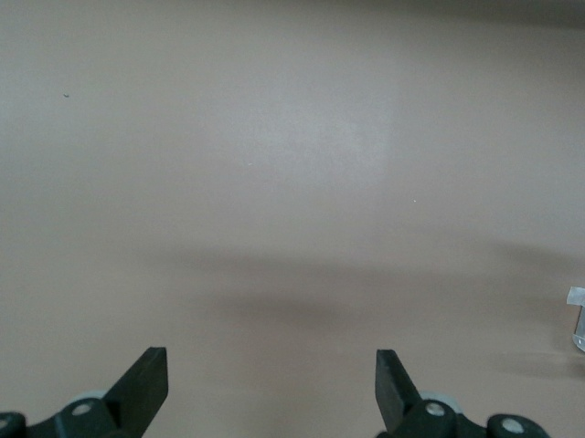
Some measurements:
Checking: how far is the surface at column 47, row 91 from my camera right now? roughly 55.6 centimeters
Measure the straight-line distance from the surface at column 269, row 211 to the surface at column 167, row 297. roughly 22.7 centimeters
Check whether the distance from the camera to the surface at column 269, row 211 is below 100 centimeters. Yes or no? yes
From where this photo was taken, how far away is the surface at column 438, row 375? roughly 60.9 centimeters
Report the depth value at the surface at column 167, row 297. roughly 59.5 centimeters
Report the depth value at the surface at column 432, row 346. roughly 60.3 centimeters
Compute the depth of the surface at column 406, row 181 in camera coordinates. roughly 57.1 centimeters
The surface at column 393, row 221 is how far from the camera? roughly 57.8 centimeters
